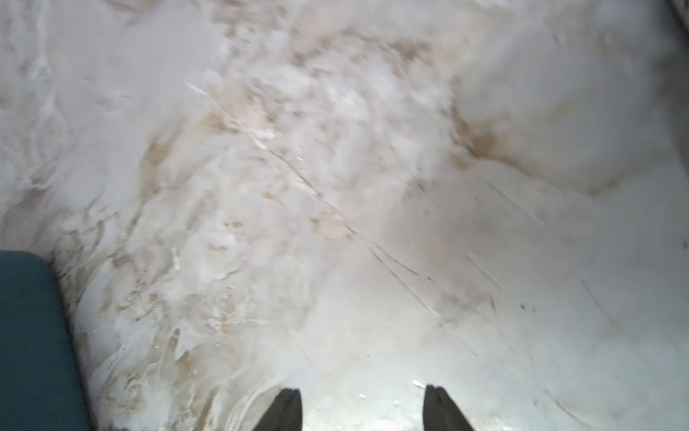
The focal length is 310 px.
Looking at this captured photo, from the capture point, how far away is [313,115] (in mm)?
188

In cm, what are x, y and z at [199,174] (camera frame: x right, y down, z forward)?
(-10.1, -2.6, 22.4)

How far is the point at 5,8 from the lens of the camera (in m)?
0.352

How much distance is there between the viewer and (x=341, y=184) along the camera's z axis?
17.7 centimetres

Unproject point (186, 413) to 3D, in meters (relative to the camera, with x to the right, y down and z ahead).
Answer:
(-0.110, 0.130, 0.217)

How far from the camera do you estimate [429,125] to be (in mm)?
158

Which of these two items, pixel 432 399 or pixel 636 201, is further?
pixel 636 201

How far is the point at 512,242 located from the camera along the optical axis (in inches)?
5.44

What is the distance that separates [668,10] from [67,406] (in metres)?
0.428

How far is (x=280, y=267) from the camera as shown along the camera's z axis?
191mm

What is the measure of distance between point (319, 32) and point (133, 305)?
0.754 feet

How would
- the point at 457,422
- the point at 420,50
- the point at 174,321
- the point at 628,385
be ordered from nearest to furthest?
1. the point at 457,422
2. the point at 628,385
3. the point at 420,50
4. the point at 174,321

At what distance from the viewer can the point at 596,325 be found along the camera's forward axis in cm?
12.2

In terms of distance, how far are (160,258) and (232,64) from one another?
0.458 ft

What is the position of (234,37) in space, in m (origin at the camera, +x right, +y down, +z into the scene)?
(-0.074, -0.111, 0.218)

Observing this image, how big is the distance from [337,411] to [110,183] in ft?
0.806

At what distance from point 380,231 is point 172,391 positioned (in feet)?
0.619

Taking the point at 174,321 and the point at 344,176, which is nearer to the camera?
the point at 344,176

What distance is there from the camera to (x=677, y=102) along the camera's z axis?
117 mm

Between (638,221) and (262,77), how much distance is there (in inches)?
8.33

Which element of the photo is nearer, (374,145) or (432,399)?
(432,399)

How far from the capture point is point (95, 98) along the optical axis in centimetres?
27.9

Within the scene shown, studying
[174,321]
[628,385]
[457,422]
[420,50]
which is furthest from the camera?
[174,321]
